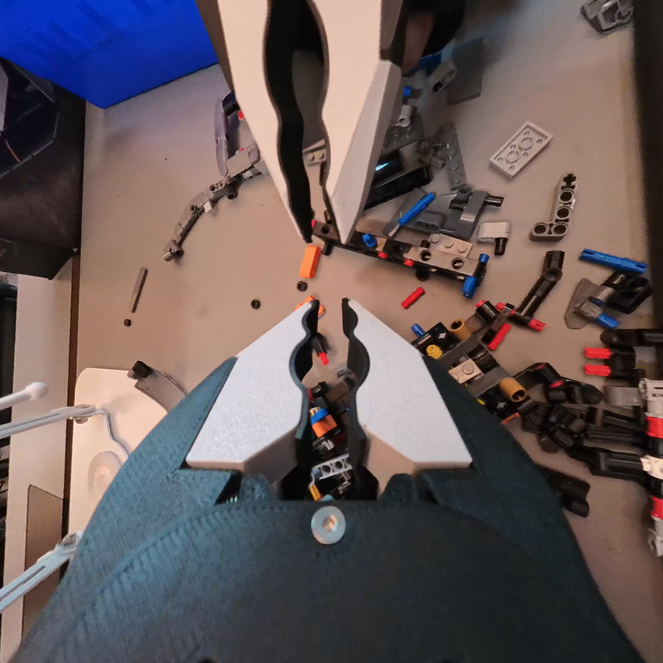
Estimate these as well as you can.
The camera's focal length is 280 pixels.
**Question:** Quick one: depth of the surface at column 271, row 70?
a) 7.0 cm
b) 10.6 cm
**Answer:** b

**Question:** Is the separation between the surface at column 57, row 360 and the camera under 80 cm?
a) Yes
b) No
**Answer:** a

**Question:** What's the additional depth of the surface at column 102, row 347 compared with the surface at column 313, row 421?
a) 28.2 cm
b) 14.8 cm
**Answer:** b

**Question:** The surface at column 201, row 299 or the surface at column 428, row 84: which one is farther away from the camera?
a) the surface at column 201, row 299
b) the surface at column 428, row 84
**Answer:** a

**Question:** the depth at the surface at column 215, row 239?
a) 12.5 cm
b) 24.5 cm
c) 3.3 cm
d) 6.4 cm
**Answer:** b

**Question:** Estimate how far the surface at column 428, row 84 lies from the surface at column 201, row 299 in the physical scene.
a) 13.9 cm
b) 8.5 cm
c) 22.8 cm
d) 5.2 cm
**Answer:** c

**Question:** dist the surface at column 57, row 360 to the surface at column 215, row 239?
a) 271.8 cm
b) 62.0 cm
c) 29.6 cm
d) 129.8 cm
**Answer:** c

